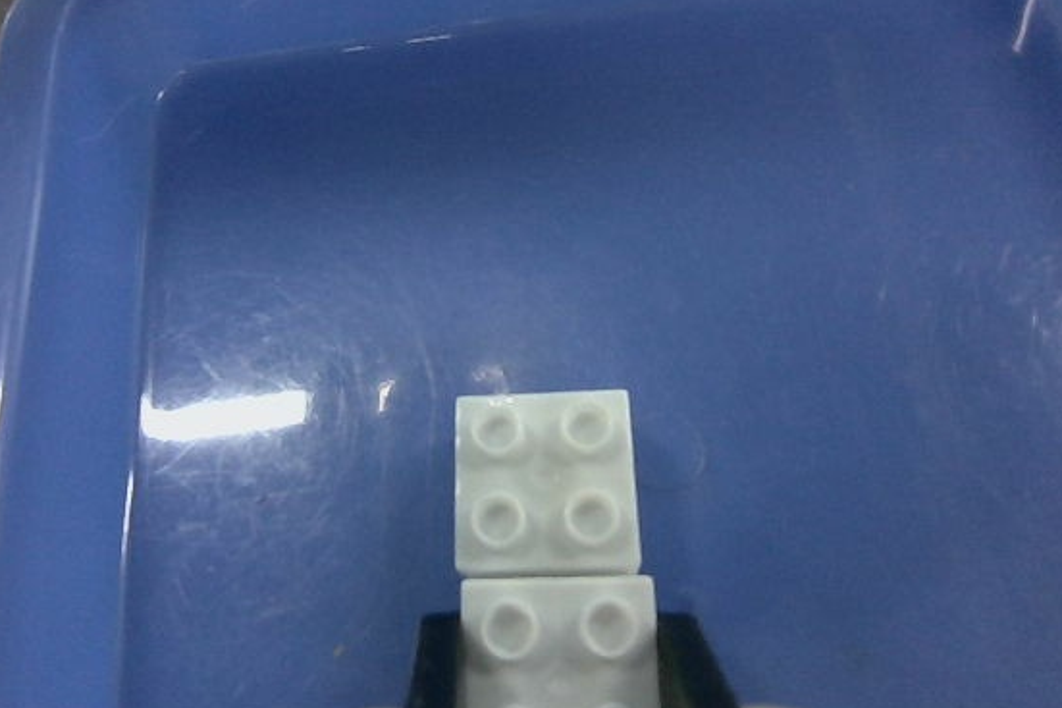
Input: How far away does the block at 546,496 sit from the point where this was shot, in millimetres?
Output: 157
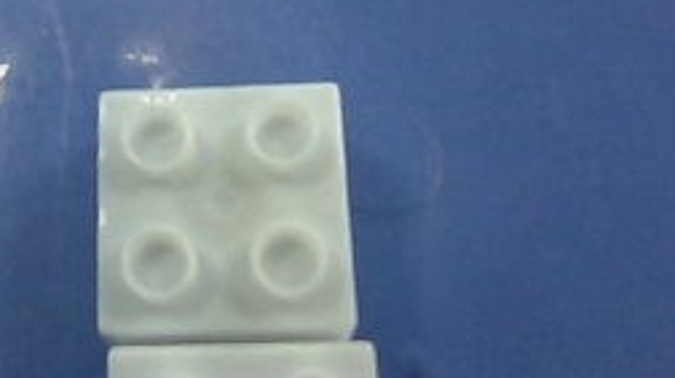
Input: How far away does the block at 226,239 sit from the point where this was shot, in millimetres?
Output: 155
